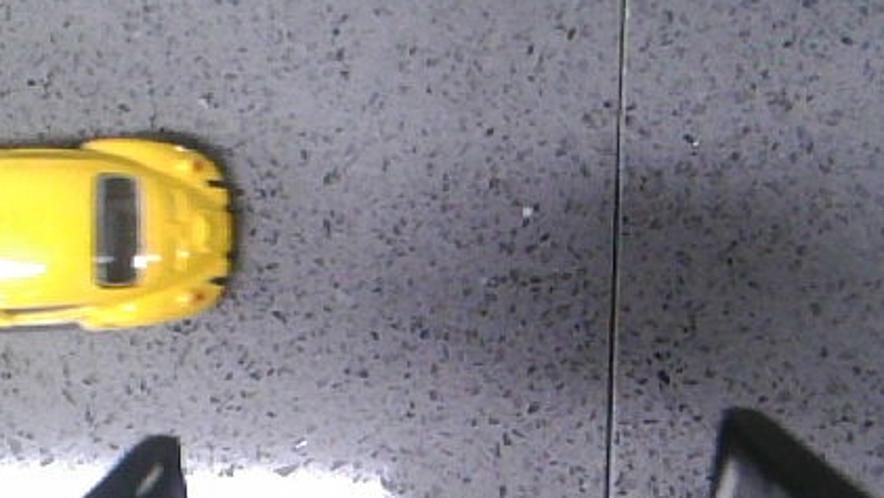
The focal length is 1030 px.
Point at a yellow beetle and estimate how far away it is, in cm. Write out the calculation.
Pixel: (101, 234)
Edges: (5, 150), (9, 327)
Span in pixels = √((9 - 5)² + (327 - 150)²) = 177 px
True span ≈ 4.2 cm
Depth = focal length · true span / span in pixels = 1030 · 4.2 / 177 = 24.4 cm
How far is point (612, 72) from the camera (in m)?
0.28
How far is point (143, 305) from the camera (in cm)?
24.9
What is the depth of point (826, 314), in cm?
27.3
